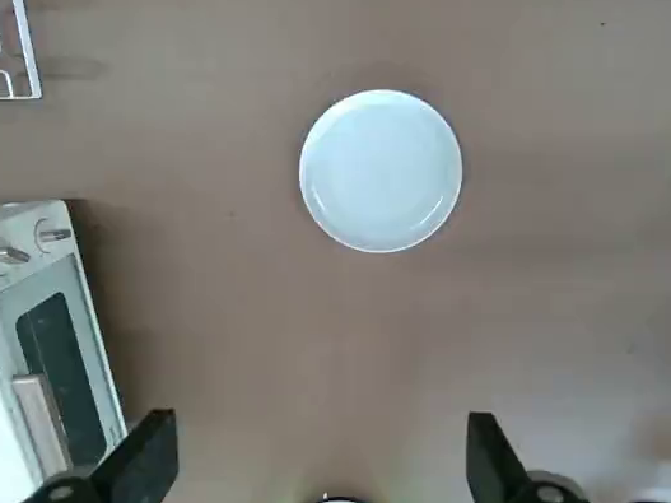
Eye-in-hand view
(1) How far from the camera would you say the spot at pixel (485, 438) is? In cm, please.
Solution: 12.0cm, roughly.
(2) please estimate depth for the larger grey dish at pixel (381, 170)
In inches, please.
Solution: 22.4in or so.
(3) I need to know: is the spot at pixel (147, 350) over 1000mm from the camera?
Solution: no
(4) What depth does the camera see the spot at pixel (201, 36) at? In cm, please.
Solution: Close to 54.9cm.
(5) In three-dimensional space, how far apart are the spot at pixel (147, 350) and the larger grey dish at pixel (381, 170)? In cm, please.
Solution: Close to 39.3cm.
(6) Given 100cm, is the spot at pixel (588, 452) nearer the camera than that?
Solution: yes
